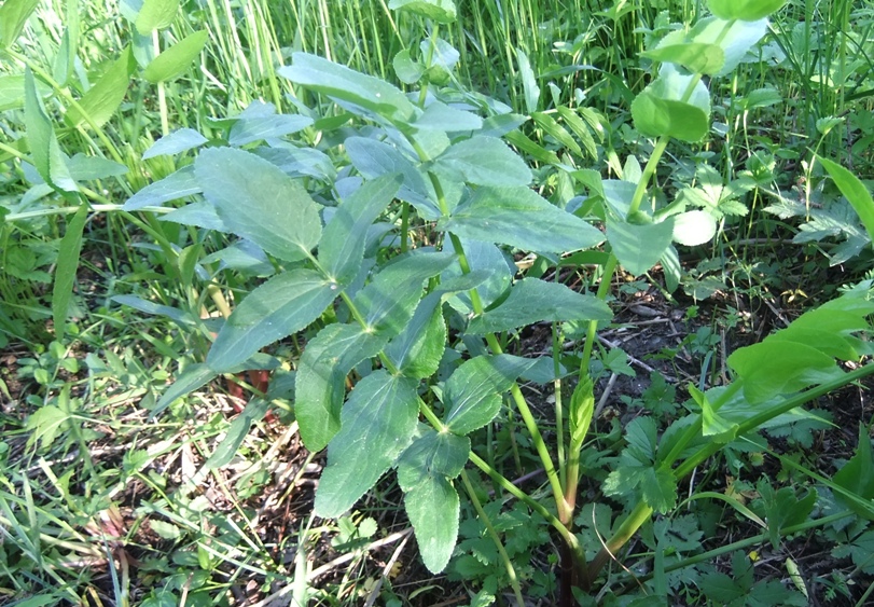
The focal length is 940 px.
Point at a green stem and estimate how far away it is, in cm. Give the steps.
Pixel: (500, 350)
Edges: (413, 140), (568, 519)
Apparent size = sqrt((568 - 413)**2 + (519 - 140)**2) = 409 px
Actual size ~ 28.3 cm
Depth = focal length * actual size / apparent size = 940 * 28.3 / 409 = 65.0 cm
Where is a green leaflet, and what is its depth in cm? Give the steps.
Pixel: (519, 221)
Edges: (455, 210), (601, 236)
Apparent size = sqrt((601 - 455)**2 + (236 - 210)**2) = 148 px
Actual size ~ 8.7 cm
Depth = focal length * actual size / apparent size = 940 * 8.7 / 148 = 55.3 cm
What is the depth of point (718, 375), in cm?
85.1
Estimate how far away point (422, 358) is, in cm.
54.8
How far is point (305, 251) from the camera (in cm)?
52.0
